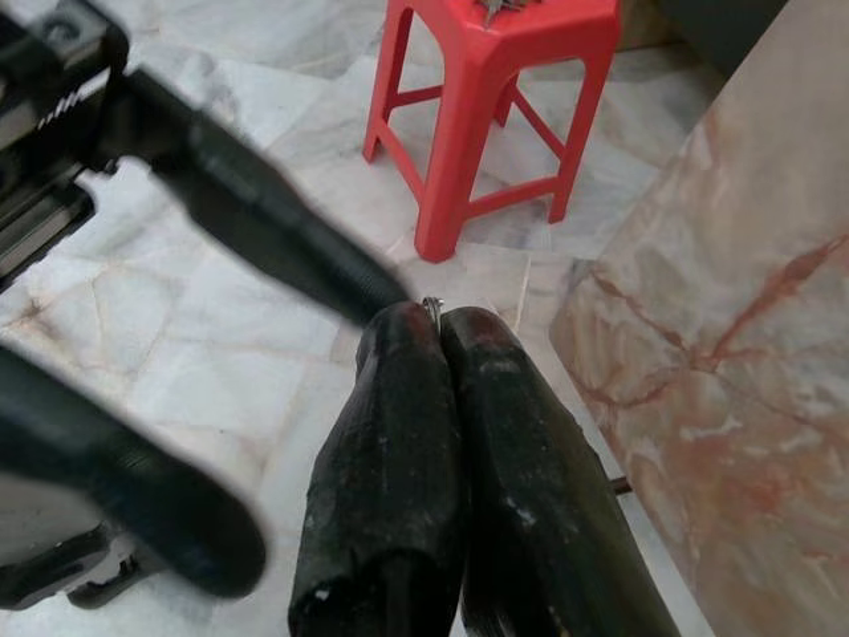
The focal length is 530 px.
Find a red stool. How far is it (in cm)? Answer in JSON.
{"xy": [549, 32], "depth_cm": 71.2}
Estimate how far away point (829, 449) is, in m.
0.38
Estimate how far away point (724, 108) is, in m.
0.39
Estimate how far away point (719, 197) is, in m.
0.41
